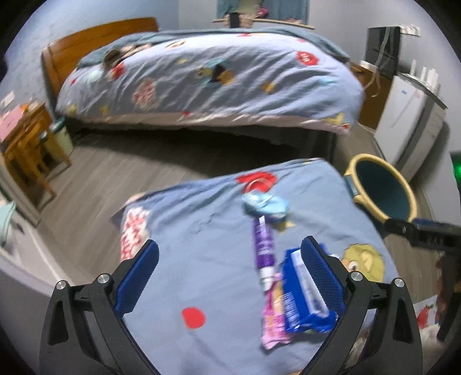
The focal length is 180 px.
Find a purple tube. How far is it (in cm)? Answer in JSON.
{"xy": [263, 237], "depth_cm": 28.0}
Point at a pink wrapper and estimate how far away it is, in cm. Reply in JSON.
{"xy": [274, 333], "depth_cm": 18.0}
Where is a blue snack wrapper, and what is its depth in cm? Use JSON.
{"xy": [306, 310], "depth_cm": 18.3}
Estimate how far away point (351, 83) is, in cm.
35.9
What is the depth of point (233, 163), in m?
0.776
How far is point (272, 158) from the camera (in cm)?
79.2
